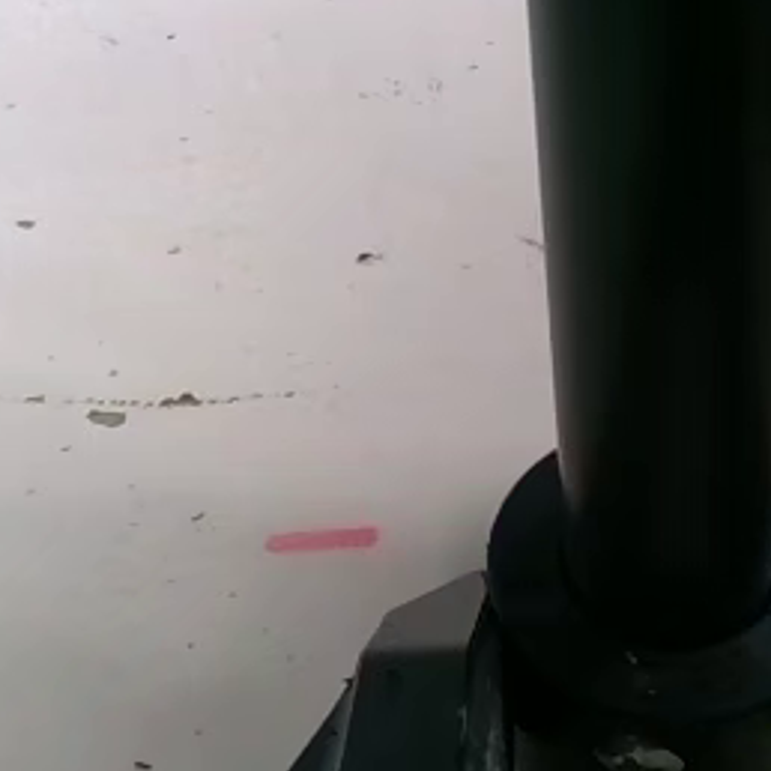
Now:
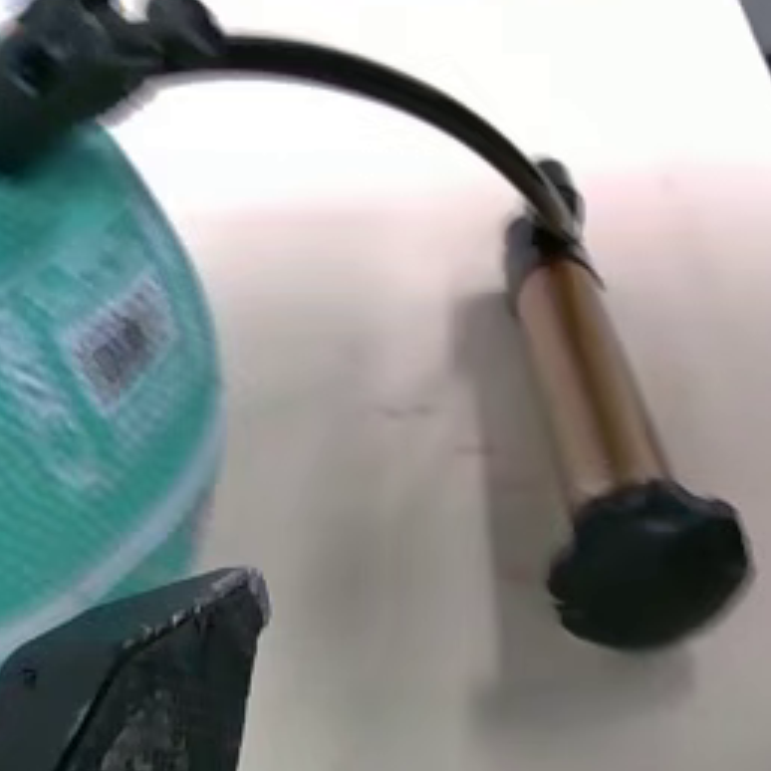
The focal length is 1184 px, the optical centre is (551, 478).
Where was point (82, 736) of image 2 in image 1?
on the gripper
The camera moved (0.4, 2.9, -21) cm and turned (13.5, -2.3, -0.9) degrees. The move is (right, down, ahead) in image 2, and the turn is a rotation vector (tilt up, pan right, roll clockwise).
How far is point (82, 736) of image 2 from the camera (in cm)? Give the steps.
Match in image 1: it moves with the camera, so can't triangulate
Depth by eye: about 6.7 cm
